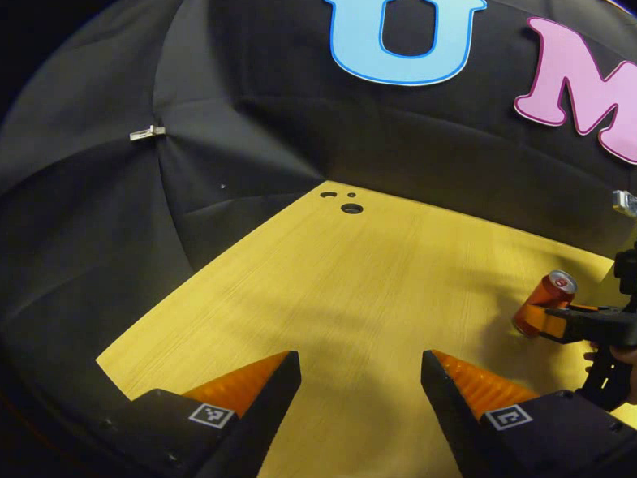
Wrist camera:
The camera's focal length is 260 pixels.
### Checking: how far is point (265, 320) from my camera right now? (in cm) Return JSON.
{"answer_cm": 35.3}

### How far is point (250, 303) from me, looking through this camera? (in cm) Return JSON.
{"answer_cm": 38.0}

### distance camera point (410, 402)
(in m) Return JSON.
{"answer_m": 0.237}

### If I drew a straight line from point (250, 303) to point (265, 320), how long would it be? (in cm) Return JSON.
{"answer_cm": 4.4}

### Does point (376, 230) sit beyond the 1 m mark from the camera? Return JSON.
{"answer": false}

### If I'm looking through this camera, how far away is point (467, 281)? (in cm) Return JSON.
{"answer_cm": 41.3}

